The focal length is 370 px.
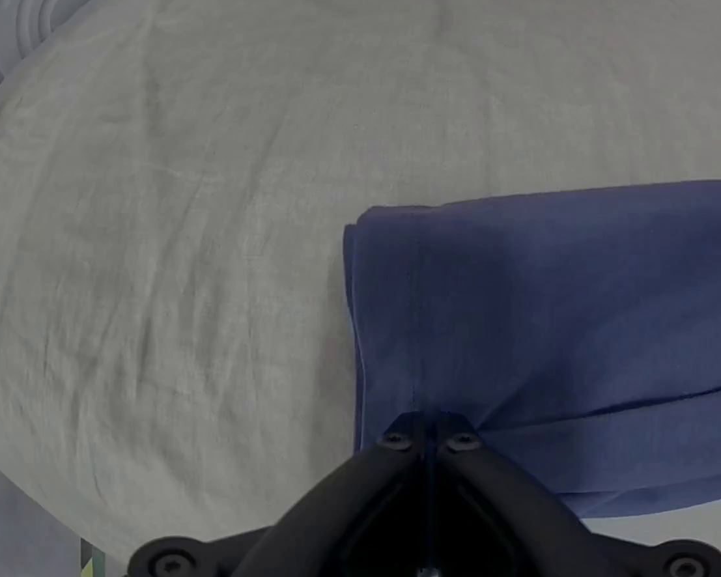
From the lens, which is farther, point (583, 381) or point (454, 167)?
point (454, 167)

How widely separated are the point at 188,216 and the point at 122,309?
5.6cm

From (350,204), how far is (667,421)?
0.157 m

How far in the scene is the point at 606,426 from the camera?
0.344 ft

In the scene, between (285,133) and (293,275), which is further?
(285,133)

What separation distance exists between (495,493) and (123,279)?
0.183 meters

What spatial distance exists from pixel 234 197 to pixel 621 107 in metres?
0.221

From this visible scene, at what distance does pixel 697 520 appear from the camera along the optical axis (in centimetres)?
8.7

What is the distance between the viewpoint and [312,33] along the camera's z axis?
23.3 centimetres

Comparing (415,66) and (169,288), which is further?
(415,66)

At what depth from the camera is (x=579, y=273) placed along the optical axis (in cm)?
12.0

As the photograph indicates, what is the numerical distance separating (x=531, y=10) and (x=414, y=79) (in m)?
0.140

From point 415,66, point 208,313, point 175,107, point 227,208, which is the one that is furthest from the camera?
point 175,107

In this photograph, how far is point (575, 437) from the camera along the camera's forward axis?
0.350ft

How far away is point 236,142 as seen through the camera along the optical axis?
0.625 ft

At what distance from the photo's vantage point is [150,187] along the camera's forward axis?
0.620 feet

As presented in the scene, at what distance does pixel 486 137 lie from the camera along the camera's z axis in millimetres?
163

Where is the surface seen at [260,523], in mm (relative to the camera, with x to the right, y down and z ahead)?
(-39, 83, 113)

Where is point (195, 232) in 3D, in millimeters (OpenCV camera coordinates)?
(-80, -25, 168)

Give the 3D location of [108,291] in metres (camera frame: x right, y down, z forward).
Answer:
(-0.130, 0.004, 0.164)

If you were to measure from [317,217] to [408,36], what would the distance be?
6.17 inches

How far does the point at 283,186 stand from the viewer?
0.170 m

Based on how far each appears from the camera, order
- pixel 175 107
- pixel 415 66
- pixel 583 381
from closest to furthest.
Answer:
pixel 583 381 < pixel 415 66 < pixel 175 107
